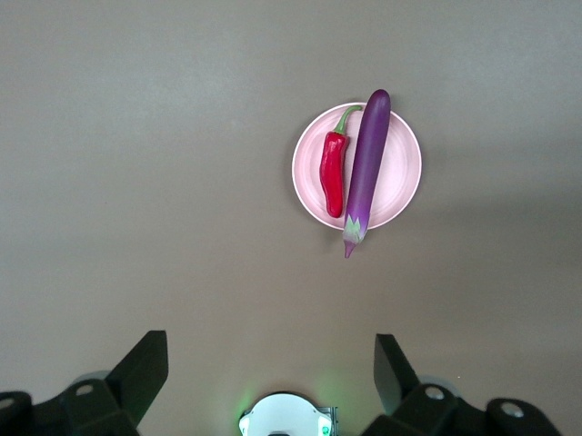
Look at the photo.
lens-to-pink plate at (400, 167) distance: 21.7 inches.
lens-to-point (265, 140) distance: 22.2 inches.
lens-to-point (327, 42) distance: 20.4 inches.
